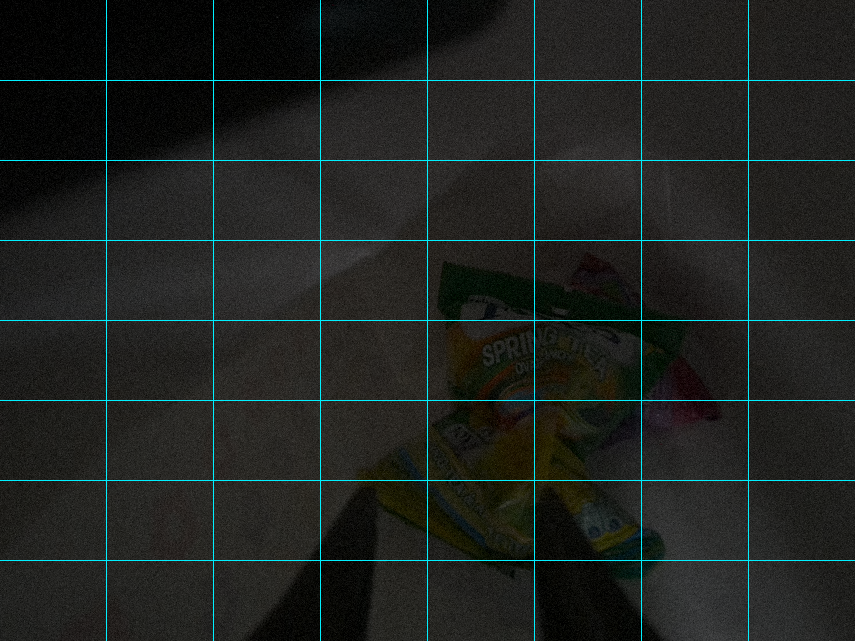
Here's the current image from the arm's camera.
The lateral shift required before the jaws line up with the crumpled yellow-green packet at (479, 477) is 1.1 cm to the right.
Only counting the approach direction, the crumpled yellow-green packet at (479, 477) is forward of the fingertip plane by 4.5 cm.
